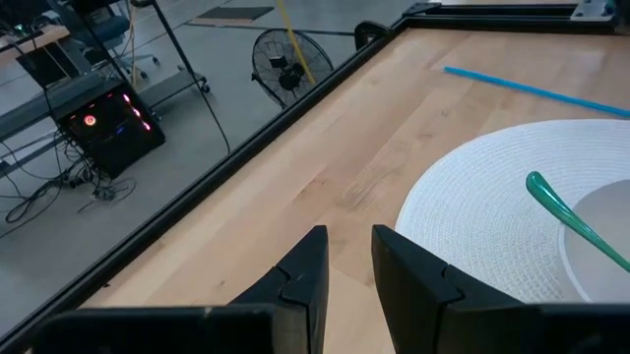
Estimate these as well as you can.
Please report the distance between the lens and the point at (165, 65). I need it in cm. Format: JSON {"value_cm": 348.1}
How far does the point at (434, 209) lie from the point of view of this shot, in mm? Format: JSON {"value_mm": 323}
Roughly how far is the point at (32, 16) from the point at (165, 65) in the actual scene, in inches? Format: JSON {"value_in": 57.2}
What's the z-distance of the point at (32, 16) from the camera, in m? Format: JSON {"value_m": 2.054}
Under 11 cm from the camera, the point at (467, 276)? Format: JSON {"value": true}
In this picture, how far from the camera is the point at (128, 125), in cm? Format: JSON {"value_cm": 219.5}
